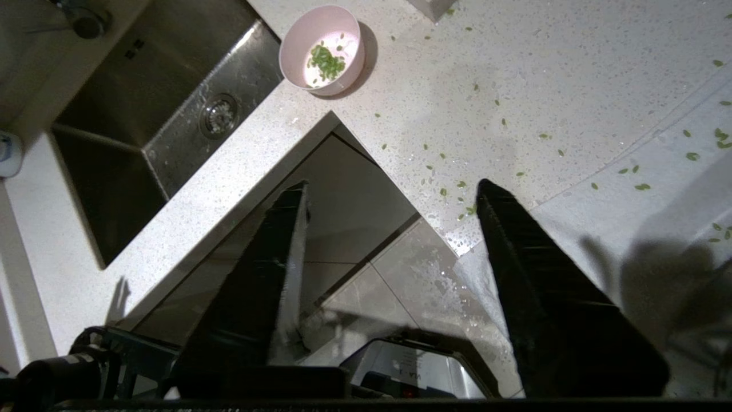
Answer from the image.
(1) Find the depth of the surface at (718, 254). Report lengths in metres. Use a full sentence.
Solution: The camera is separated from the surface at (718, 254) by 0.315 metres.
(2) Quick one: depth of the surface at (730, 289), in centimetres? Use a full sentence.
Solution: Seen from the camera, the surface at (730, 289) lies at a depth of 30.8 centimetres.
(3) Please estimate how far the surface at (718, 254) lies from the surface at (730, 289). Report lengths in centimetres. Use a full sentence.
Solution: A straight line from the surface at (718, 254) to the surface at (730, 289) would be 3.0 centimetres long.
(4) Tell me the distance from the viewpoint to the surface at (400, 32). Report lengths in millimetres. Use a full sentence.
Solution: The distance from the camera to the surface at (400, 32) is 482 millimetres.
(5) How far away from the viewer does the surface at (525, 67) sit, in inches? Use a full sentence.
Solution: Measured from the camera, the surface at (525, 67) is 16.2 inches away.
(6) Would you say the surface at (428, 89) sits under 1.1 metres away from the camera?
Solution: yes
